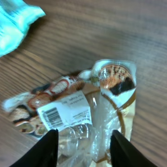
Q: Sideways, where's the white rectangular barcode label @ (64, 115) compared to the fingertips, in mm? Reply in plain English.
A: With respect to the gripper tips, the lateral displacement of the white rectangular barcode label @ (64, 115) is 20 mm to the left.
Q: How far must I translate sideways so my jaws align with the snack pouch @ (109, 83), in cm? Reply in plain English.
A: I need to move sideways to line up with the snack pouch @ (109, 83), and the move is 2.8 cm to the right.
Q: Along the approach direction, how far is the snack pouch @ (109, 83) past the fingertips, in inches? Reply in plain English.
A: The approach depth from the fingertips to the snack pouch @ (109, 83) is about 3.1 in.
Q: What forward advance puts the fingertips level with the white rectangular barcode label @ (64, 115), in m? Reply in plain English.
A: Along the gripper's pointing direction, the white rectangular barcode label @ (64, 115) lies ahead of the fingertips by 0.053 m.
